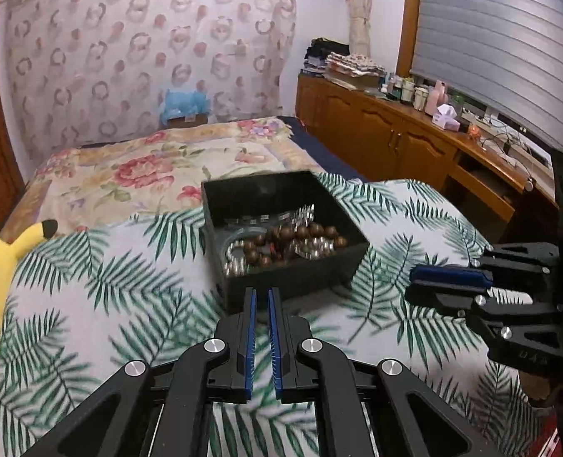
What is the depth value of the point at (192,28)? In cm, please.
Roughly 136.9 cm.

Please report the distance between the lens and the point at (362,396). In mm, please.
Roughly 65 mm.

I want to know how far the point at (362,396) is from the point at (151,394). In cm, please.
Roughly 6.5 cm.

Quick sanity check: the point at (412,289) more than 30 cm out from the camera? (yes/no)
No.

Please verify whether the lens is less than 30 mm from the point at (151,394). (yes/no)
No.

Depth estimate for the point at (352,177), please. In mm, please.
Roughly 1015 mm.

